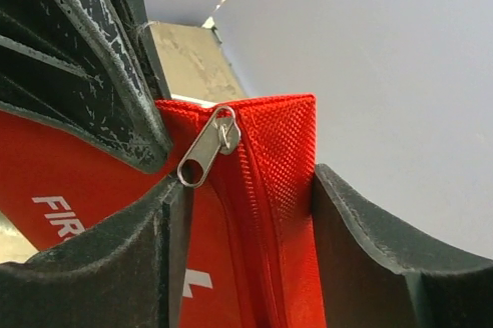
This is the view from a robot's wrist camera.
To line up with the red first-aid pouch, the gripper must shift left.
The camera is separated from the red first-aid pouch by 16 centimeters.
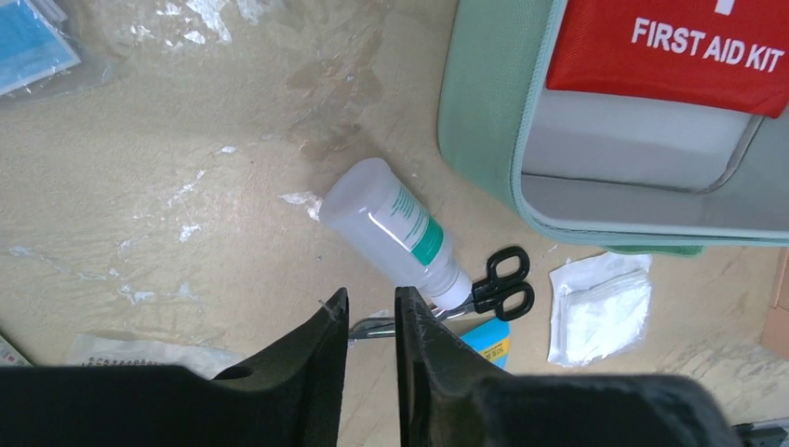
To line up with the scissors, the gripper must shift right.
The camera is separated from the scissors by 29 centimeters.
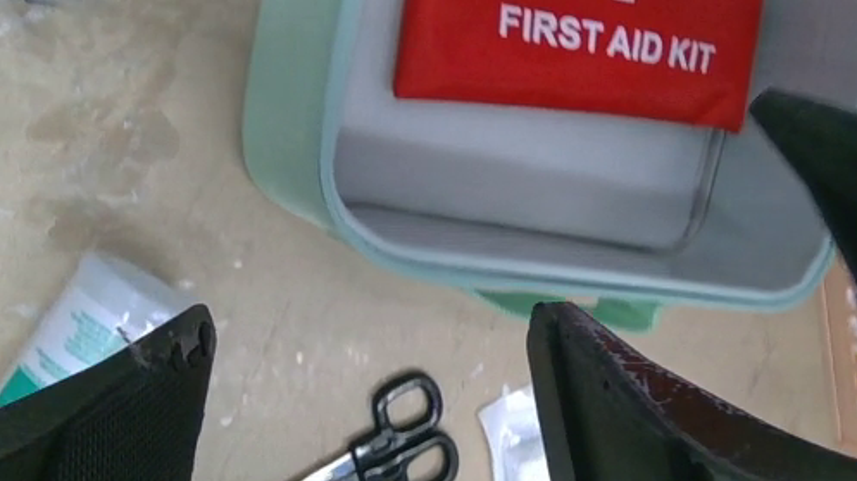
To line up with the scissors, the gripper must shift left.
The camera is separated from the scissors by 33 centimeters.
